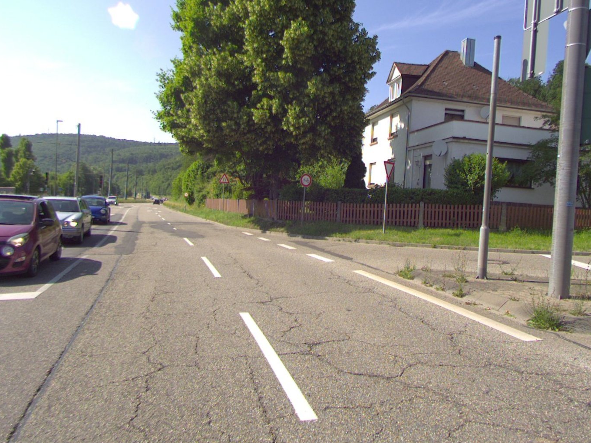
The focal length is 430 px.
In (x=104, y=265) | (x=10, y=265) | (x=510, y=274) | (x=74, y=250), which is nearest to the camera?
(x=10, y=265)

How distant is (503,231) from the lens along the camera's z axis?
17.0 m

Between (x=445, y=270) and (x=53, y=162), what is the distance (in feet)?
150

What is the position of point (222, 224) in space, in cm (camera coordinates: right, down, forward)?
(-440, 14, 2632)

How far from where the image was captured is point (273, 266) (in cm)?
987

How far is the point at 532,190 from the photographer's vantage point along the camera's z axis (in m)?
22.5

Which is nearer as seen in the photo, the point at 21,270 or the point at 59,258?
the point at 21,270

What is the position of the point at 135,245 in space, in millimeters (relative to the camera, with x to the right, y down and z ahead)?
(-5085, 742, 13768)

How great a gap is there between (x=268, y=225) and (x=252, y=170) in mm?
3220

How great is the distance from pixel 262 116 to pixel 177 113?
5.63 metres

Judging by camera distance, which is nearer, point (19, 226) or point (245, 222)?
point (19, 226)

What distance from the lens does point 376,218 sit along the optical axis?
1869 cm

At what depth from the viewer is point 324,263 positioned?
10491mm

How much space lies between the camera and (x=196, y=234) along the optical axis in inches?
733

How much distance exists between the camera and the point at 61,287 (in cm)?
721

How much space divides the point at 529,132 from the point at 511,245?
10.6 m

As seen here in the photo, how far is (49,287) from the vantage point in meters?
7.21

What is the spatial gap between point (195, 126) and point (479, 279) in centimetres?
1597

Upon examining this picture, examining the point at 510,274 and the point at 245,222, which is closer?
the point at 510,274

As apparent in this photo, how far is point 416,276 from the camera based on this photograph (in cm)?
851

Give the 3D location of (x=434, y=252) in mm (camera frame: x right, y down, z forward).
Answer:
(4204, 898, 13093)

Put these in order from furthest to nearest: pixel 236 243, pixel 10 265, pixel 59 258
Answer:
pixel 236 243, pixel 59 258, pixel 10 265

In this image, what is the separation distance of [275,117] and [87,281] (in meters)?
13.9
